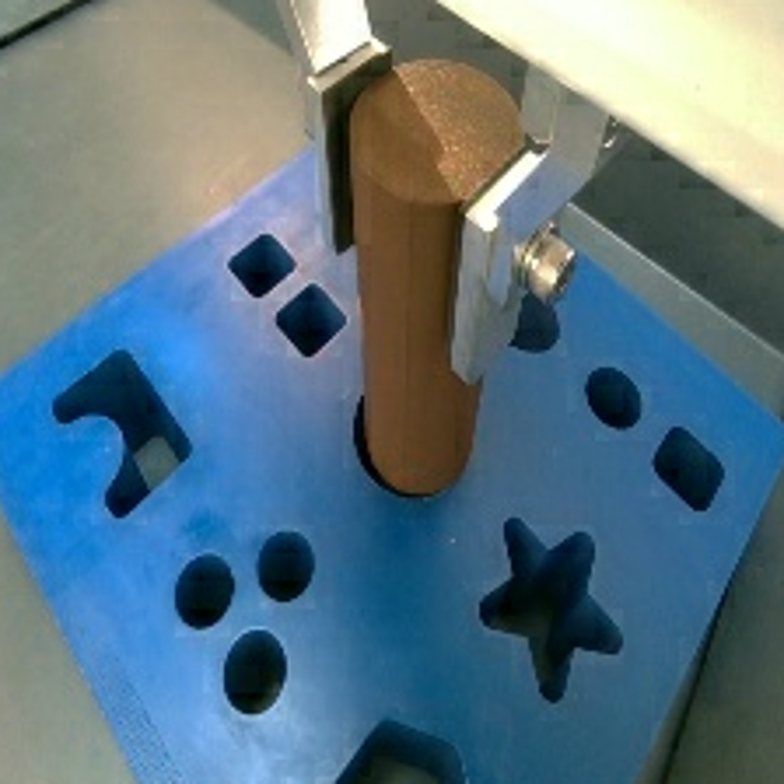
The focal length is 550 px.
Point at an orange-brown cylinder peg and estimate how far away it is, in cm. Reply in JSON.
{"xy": [425, 138], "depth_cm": 11.9}
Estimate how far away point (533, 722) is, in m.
0.16
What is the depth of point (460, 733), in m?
0.16
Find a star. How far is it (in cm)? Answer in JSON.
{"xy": [547, 600], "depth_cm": 21.8}
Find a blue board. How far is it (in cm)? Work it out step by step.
Pixel: (253, 621)
Edges: (6, 375), (681, 684)
Apparent span = √((681 − 6)² + (684 − 375)²) = 742 px
Real span ≈ 25.2 cm
Depth = focal length × real span / apparent span = 550 × 25.2 / 742 = 18.7 cm
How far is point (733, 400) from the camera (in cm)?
22.0
